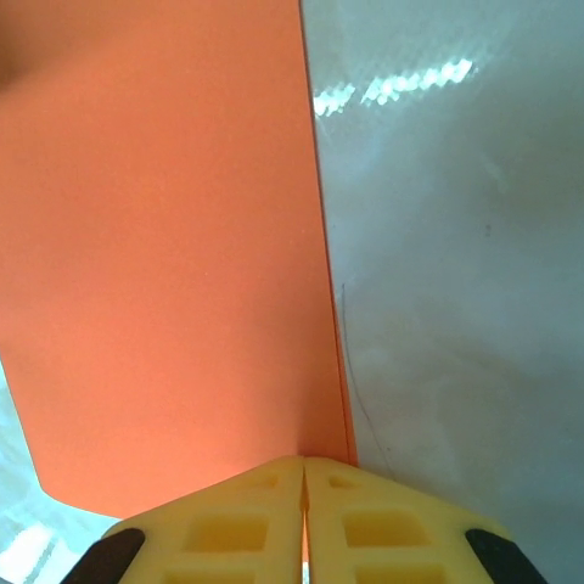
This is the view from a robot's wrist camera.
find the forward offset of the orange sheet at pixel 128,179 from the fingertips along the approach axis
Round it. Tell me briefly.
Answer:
About 0.01 meters.
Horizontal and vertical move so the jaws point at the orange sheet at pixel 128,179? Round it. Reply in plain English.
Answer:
0.03 meters to the left and 0.06 meters up to line up with the orange sheet at pixel 128,179.
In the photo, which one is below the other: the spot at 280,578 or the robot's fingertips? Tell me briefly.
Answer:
The spot at 280,578 appears below the robot's fingertips in the photo.
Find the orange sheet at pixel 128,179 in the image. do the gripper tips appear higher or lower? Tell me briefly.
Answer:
The gripper tips are lower in the image.
